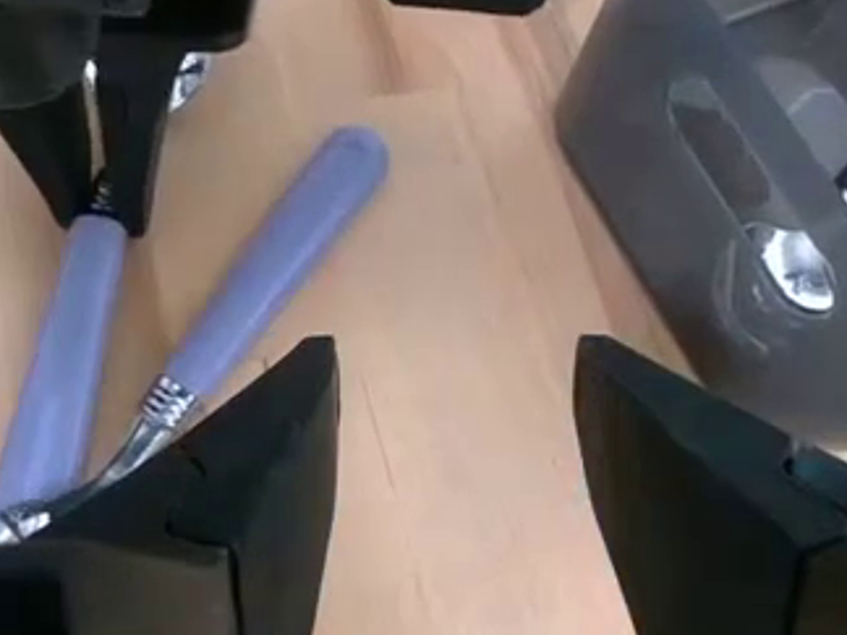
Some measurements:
(1) Is the pale lavender handle at (338, 179) less than 3 inches from where the fingers end? Format: JSON
Solution: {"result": false}
